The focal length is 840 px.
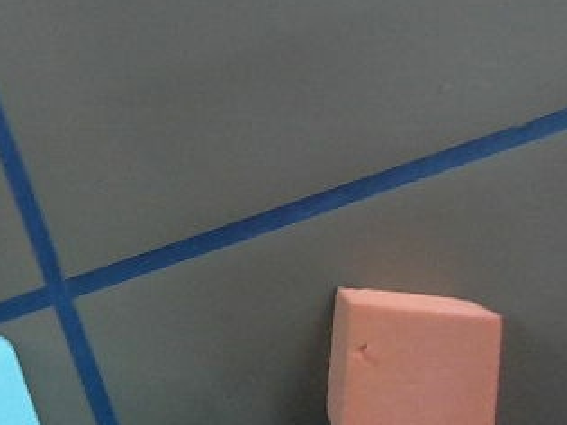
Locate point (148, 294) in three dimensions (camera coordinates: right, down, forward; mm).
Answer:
(-64, 39, 396)

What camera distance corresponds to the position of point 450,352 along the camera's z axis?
34.5cm

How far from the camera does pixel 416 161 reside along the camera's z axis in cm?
40.2

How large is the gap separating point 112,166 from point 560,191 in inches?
8.45

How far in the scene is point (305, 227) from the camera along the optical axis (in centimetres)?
40.0

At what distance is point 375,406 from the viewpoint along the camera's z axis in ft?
1.129

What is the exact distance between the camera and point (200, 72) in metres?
0.394

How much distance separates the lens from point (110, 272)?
1.296 feet

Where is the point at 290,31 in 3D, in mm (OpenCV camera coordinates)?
(3, -86, 396)

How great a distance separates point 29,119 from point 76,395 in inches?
5.20

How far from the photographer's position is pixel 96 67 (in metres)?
0.390

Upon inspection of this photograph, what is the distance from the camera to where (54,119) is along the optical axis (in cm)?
39.0

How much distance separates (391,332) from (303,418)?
0.085 metres

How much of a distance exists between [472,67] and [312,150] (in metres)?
0.086

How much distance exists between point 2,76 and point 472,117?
224 millimetres

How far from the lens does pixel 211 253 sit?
397 millimetres

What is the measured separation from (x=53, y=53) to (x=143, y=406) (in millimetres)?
172

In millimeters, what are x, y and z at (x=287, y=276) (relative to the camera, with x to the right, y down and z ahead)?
(2, 30, 400)
